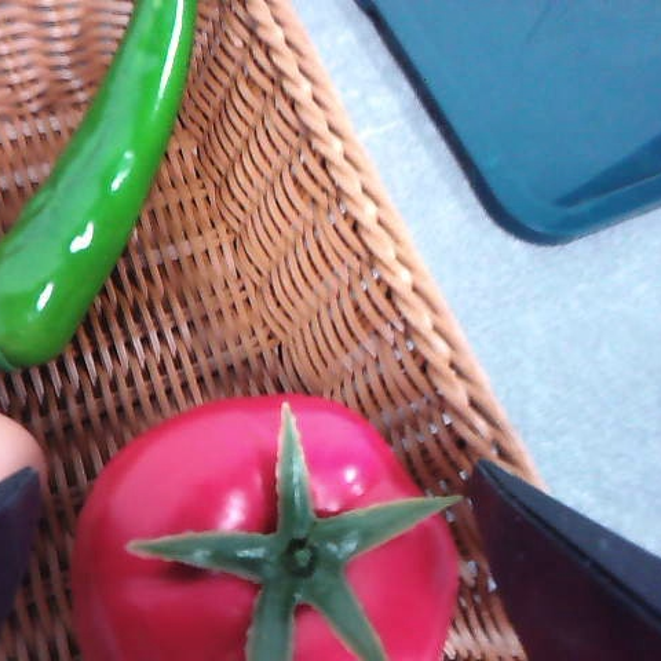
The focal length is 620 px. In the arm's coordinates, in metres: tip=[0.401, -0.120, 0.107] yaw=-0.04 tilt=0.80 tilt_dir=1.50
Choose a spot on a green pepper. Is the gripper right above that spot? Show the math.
Green pepper: pixel (83, 208)
Where the gripper would land: (263, 482)
Gap right in the picture: about -0.053 m
Gap up in the picture: about 0.087 m
Picture right, in the arm's axes = (cos(yaw), sin(yaw)) = (cos(-0.04), sin(-0.04)) = (0.999, -0.040)
Picture up, in the arm's axes = (-sin(yaw), cos(yaw)) = (0.040, 0.999)
Move = gap right * picture right + gap up * picture up = -0.053 * (0.999, -0.040) + 0.087 * (0.040, 0.999) = (-0.049, 0.089) m
New position = tip + move = (0.401, -0.120) + (-0.049, 0.089) = (0.352, -0.031) m
Distance to move = sqrt((-0.049)^2 + 0.089^2) = 0.102 m
Lined up (within 0.02 m)? 0.102 >= 0.02, so no
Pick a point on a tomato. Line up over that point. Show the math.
Tomato: pixel (267, 533)
Where the gripper would land: (263, 482)
Gap right in the picture: about 0.000 m
Gap up in the picture: about -0.010 m
Picture right, in the arm's axes = (cos(yaw), sin(yaw)) = (cos(-0.04), sin(-0.04)) = (0.999, -0.040)
Picture up, in the arm's axes = (-sin(yaw), cos(yaw)) = (0.040, 0.999)
Move = gap right * picture right + gap up * picture up = 0.000 * (0.999, -0.040) + (-0.010) * (0.040, 0.999) = (0.000, -0.010) m
New position = tip + move = (0.401, -0.120) + (0.000, -0.010) = (0.401, -0.130) m
Distance to move = sqrt(0.000^2 + (-0.010)^2) = 0.010 m
Lined up before moving (within 0.02 m)? 0.010 < 0.02, so yes
